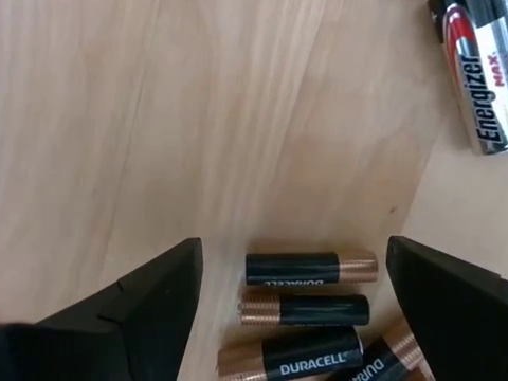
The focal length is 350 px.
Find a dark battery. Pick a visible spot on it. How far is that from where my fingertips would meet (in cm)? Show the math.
Where the fingertips would meet: at (294, 251), depth: about 10.9 cm
Dark battery: at (266, 308), depth: about 11.0 cm
Ahead = object depth - fingertip depth = 11.0 - 10.9 = 0.1 cm
Right of the fingertips: about -0.9 cm
Down from the fingertips: about 1.9 cm
Distance = sqrt(ahead^2 + right^2 + down^2) = sqrt(0.1^2 + (-0.9)^2 + 1.9^2) = 2.1 cm
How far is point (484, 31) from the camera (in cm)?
9.1
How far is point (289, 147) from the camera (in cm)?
10.8
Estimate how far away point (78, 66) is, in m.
0.102
